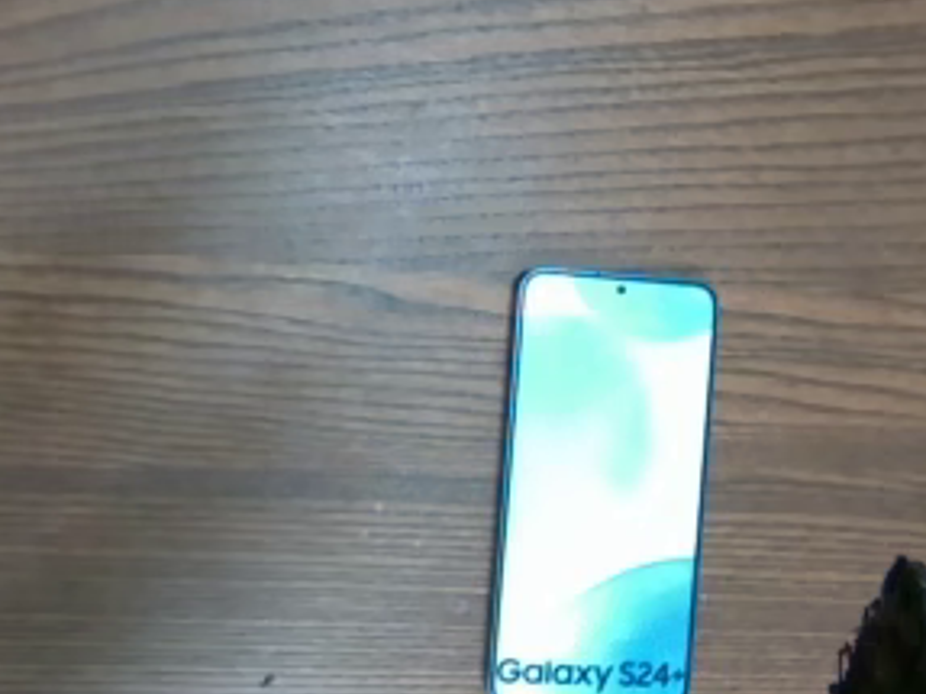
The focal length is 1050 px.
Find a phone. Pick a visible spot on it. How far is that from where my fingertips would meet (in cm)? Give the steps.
Where the fingertips would meet: at (360, 643), depth: about 9.5 cm
Phone: at (614, 334), depth: about 37.8 cm
Ahead = object depth - fingertip depth = 37.8 - 9.5 = 28.3 cm
Right of the fingertips: about 8.9 cm
Down from the fingertips: about -1.2 cm
Straight-line distance = sqrt(ahead^2 + right^2 + down^2) = sqrt(28.3^2 + 8.9^2 + (-1.2)^2) = 29.7 cm
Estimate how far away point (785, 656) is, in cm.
39.8
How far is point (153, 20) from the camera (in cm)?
36.2
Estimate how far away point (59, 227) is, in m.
0.36
